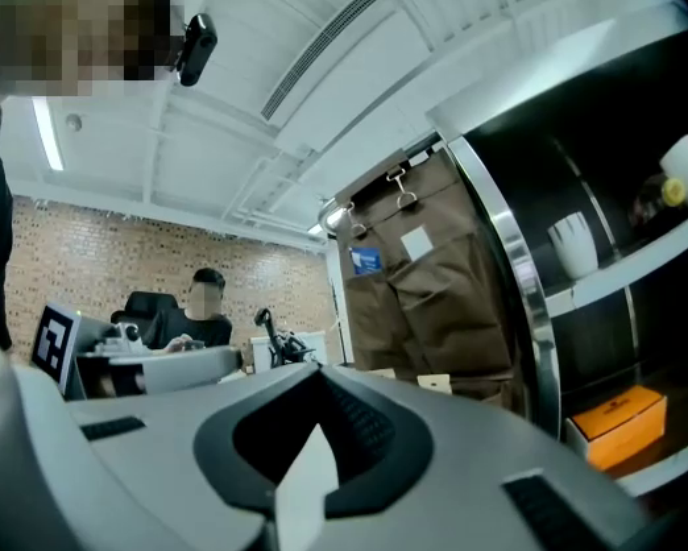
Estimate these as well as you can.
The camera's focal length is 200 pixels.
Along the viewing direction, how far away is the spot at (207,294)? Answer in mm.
Roughly 894 millimeters
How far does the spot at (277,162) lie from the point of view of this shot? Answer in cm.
Roughly 219.0 centimeters
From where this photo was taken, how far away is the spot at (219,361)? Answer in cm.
Roughly 13.1 centimeters
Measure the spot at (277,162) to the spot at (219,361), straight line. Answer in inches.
Roughly 104.0 inches
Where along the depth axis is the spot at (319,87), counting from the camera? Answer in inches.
Roughly 48.5 inches
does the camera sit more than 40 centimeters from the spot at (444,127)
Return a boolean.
False
